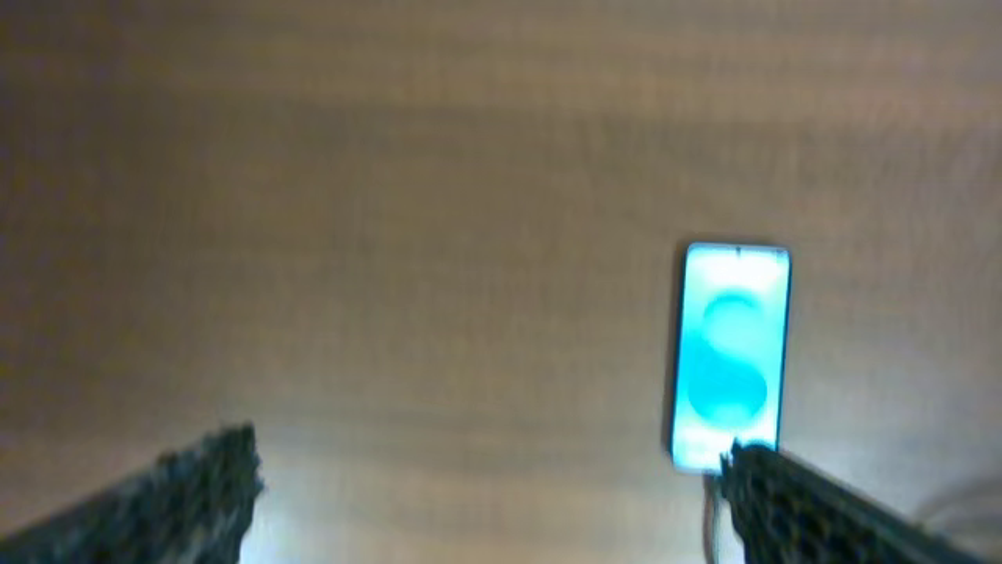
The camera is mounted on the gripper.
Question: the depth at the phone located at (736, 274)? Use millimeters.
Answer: 360

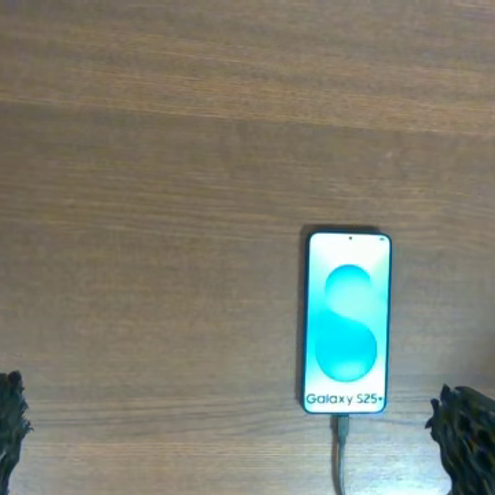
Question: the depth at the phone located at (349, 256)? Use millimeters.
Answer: 390

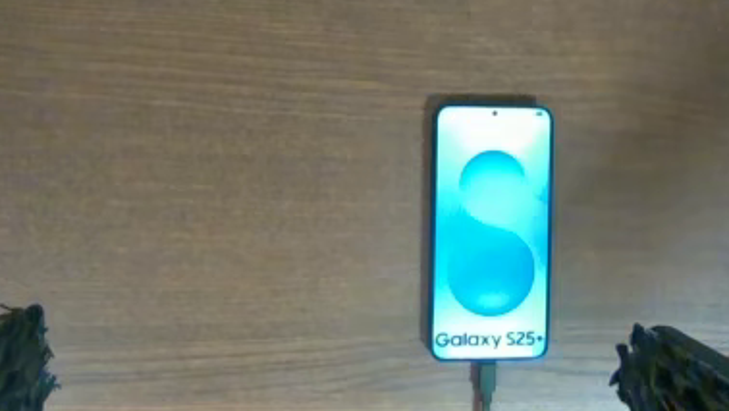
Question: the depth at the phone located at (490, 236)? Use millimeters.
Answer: 388

